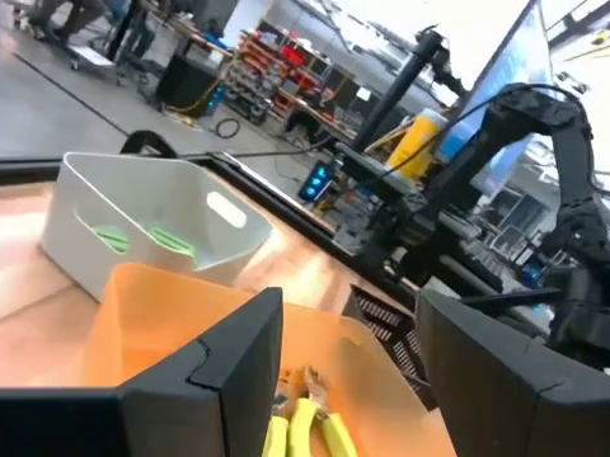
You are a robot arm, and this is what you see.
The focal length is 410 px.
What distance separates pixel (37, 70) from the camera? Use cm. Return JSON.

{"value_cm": 307}

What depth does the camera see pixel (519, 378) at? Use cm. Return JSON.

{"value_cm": 6}

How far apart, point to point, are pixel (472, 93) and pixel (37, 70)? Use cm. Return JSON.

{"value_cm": 327}

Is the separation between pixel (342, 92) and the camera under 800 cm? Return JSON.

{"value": true}

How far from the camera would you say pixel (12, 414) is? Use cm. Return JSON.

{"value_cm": 4}

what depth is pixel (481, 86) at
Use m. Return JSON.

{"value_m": 1.01}

